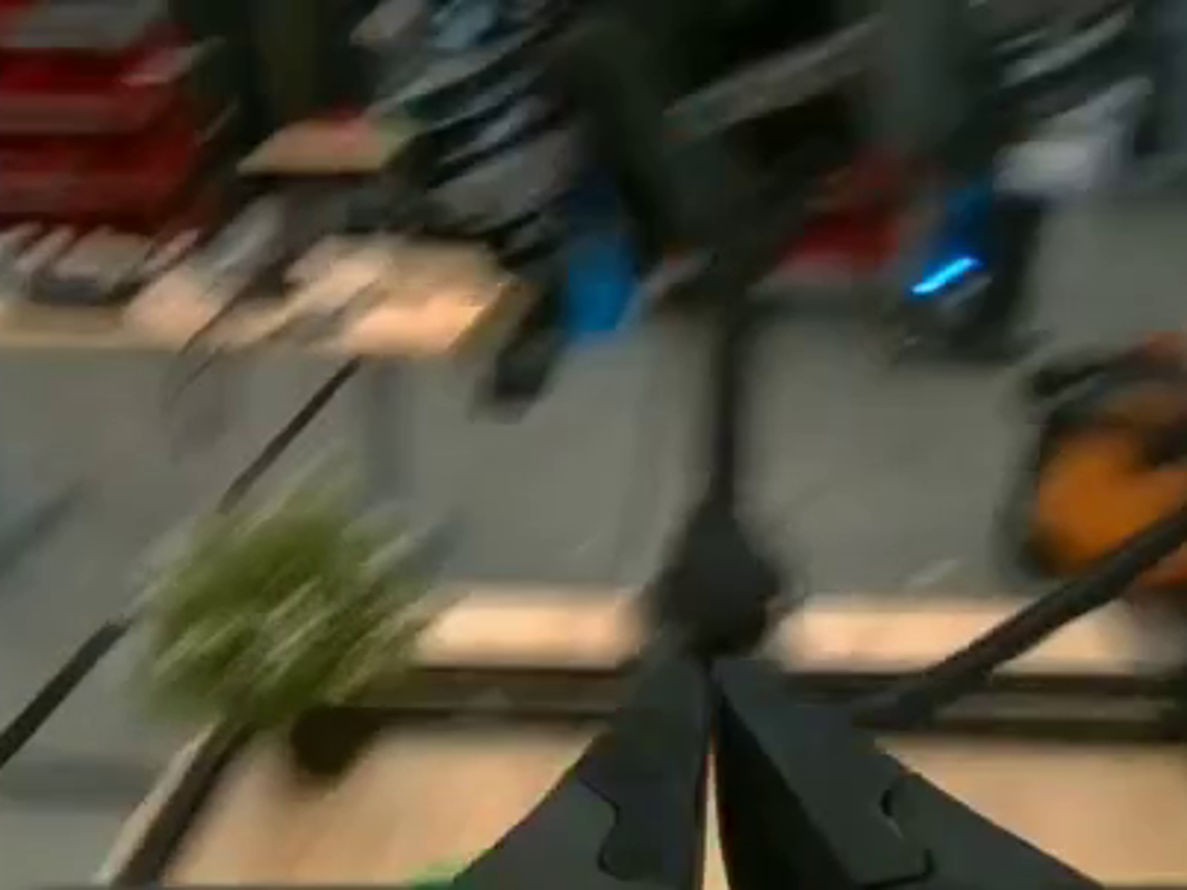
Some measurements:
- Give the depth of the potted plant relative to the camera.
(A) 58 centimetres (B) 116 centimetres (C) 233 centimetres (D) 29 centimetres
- A
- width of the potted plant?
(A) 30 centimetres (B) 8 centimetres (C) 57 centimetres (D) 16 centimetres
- D
